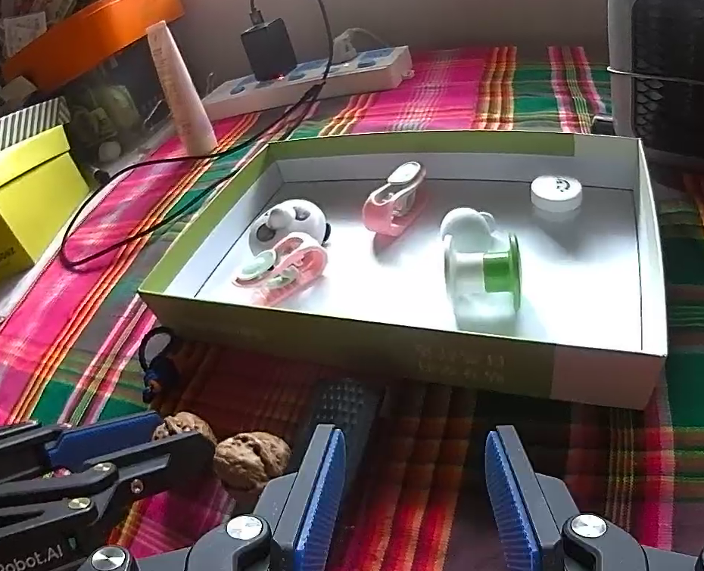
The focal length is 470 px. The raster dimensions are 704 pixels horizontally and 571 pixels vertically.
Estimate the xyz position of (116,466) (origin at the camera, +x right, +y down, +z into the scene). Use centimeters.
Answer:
(-8.4, 6.0, 13.8)

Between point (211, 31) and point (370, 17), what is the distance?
24.8 centimetres

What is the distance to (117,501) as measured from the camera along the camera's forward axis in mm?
122

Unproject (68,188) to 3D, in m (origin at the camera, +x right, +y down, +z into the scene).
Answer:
(-0.344, -0.121, 0.478)

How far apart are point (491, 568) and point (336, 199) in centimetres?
23.2

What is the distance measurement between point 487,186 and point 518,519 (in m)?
0.218

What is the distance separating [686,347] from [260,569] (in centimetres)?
17.5

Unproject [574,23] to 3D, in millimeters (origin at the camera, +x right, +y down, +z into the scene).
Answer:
(256, -326, 453)

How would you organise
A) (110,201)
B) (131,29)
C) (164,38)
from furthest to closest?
(131,29) > (110,201) > (164,38)

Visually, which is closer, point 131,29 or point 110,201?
point 110,201

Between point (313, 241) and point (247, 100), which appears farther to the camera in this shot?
point (247, 100)

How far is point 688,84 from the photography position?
188 mm

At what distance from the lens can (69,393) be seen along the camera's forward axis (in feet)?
0.810

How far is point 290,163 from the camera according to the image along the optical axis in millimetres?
318

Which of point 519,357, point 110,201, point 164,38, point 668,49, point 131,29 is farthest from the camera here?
point 131,29

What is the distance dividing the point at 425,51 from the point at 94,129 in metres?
0.459

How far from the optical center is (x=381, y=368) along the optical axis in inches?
7.28

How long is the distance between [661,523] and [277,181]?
0.996 feet

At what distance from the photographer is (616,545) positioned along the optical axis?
0.206 ft

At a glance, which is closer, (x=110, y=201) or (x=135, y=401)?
(x=135, y=401)

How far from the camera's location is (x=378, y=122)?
36.9 cm

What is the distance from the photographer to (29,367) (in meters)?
0.284

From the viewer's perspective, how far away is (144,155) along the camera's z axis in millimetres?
542
